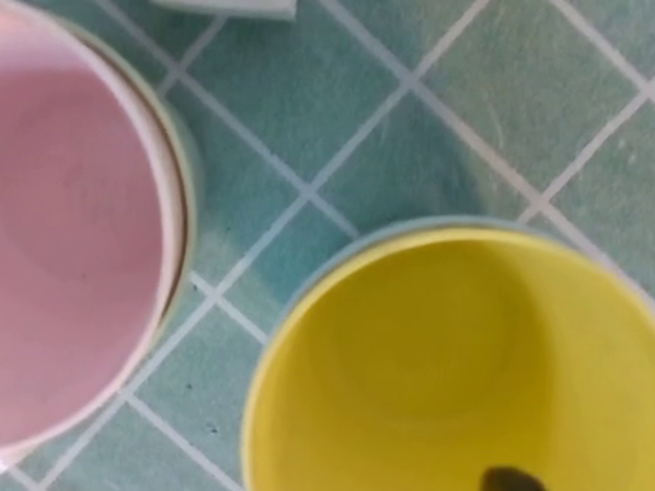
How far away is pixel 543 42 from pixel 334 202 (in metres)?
0.07

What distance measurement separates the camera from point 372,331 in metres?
0.27

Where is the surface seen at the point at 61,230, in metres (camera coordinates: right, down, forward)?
(-0.076, -0.004, 0.253)

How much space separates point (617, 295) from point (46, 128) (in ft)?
0.51

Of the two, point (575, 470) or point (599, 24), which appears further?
point (599, 24)

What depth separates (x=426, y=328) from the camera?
0.27 meters

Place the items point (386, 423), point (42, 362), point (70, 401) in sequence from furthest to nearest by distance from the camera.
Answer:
point (386, 423), point (42, 362), point (70, 401)

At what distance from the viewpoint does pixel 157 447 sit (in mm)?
276

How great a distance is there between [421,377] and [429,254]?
37 millimetres

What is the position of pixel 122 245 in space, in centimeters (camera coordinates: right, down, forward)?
(-5.9, 0.0, 25.4)

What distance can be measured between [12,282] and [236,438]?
3.45 inches

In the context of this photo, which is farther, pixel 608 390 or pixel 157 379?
pixel 157 379

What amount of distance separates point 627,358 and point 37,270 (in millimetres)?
153

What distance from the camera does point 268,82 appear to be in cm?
26.1

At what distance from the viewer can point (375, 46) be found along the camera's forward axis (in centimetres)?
26.0

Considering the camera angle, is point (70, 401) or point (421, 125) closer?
point (70, 401)

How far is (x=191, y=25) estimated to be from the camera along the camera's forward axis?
0.26 metres

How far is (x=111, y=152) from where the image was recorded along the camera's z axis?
0.826ft

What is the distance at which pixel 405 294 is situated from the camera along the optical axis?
0.26 meters

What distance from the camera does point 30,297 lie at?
227mm

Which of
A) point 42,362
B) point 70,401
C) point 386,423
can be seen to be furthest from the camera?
point 386,423

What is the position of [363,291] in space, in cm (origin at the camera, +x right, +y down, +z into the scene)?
(1.1, 1.4, 26.4)

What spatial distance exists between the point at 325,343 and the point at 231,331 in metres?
0.03
